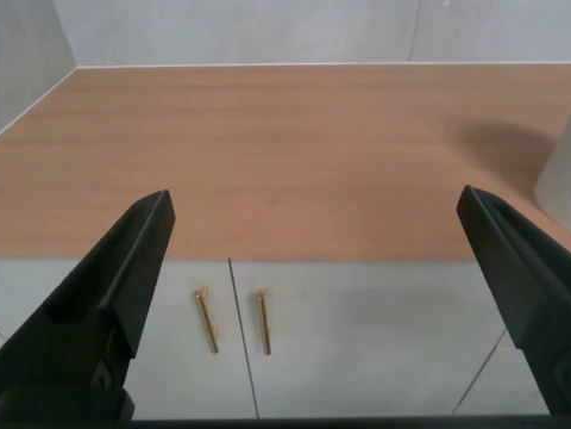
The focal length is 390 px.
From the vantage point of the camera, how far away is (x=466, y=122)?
67.8cm

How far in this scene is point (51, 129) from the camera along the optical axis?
67.6 centimetres

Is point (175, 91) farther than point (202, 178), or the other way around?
point (175, 91)

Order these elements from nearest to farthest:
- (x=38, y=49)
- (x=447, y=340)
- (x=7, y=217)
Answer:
(x=7, y=217) < (x=447, y=340) < (x=38, y=49)

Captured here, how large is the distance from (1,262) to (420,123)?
654 mm

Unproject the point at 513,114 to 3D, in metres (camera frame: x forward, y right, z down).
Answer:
(0.694, 0.412, -0.180)

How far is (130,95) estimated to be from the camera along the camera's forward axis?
0.783 metres

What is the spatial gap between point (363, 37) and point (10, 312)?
0.841 meters

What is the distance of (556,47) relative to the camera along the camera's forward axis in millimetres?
864

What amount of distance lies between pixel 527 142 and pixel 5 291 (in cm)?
80.9

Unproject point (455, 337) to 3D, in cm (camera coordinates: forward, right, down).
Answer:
(59.6, 26.4, 19.2)

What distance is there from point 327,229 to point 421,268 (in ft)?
0.406

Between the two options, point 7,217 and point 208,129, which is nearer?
point 7,217

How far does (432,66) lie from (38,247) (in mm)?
856

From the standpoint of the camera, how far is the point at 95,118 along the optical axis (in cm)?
70.5

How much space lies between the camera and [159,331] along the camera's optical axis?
592 mm

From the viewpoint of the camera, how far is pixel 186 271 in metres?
0.475

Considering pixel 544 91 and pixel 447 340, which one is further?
pixel 544 91

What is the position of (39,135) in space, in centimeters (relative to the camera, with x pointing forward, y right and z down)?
(66.2, -42.1, -13.6)

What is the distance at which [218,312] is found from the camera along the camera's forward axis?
0.550 meters

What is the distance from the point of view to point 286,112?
0.712 m

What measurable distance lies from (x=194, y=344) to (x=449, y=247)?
42.0 cm

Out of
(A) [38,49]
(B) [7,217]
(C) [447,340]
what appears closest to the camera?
(B) [7,217]
